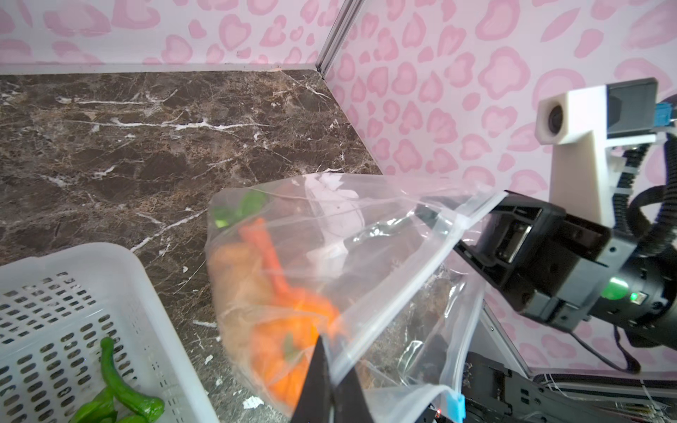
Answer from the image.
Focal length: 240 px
<question>Need depth of the spot at pixel (512,347) from the camera. (in cm)</question>
<answer>About 63.3cm.</answer>
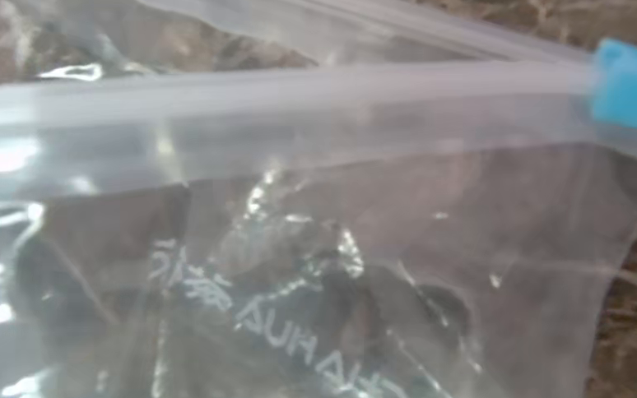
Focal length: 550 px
<question>Need depth of the spot at pixel (631,189) from the camera. (in cm)</question>
<answer>About 9.6cm.</answer>
